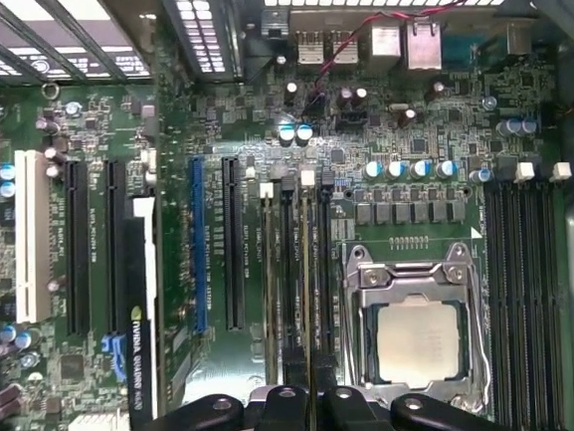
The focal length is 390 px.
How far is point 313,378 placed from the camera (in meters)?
0.140

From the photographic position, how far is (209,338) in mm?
209

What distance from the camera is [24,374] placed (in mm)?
203

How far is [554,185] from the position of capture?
211mm

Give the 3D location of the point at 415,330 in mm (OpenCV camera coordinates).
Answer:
(68, 61, 207)

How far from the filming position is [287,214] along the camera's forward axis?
0.688 feet

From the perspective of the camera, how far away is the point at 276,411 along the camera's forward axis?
4.17 inches

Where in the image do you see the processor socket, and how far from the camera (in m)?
(415, 334), 0.207 m

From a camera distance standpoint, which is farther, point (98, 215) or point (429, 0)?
point (98, 215)

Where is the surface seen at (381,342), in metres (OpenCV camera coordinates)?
(0.050, 0.067, 0.207)

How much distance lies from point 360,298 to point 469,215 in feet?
0.251

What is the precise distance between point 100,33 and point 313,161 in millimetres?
116

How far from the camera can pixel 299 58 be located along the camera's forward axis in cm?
20.1

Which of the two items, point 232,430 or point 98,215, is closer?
point 232,430

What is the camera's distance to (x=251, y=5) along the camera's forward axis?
0.176 metres

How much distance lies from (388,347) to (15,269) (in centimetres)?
20.0

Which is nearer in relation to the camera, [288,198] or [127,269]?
[127,269]

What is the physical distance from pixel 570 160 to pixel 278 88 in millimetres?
167
